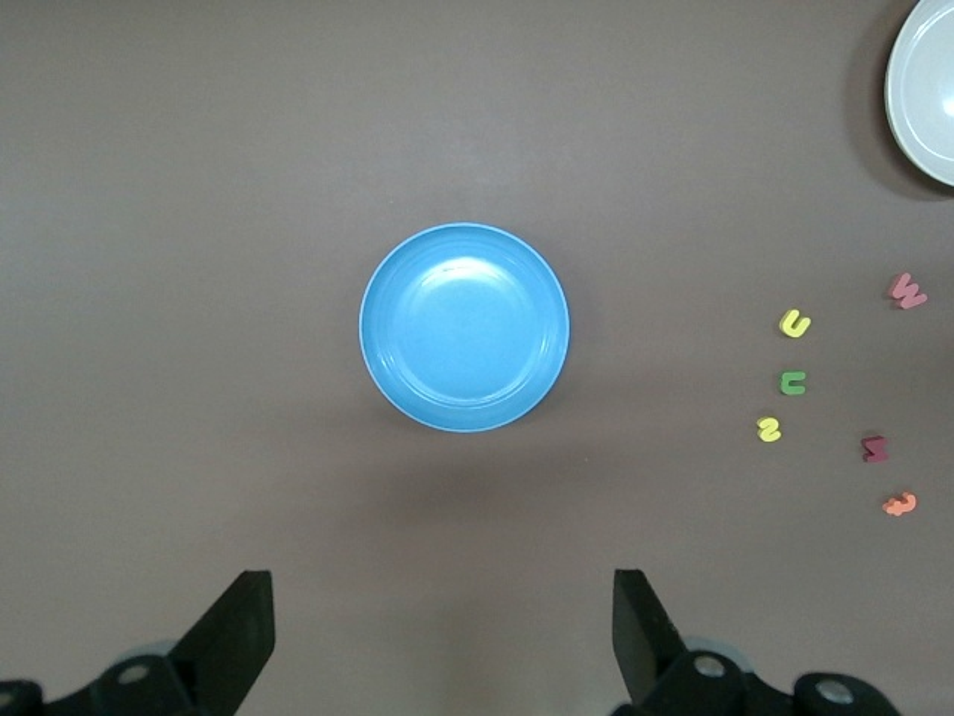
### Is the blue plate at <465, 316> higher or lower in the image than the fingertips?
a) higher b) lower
a

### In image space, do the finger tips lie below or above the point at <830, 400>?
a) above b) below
b

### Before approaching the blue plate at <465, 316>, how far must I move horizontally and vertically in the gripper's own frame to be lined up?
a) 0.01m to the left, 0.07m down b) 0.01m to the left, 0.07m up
b

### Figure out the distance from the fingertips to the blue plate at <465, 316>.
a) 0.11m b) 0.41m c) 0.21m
b

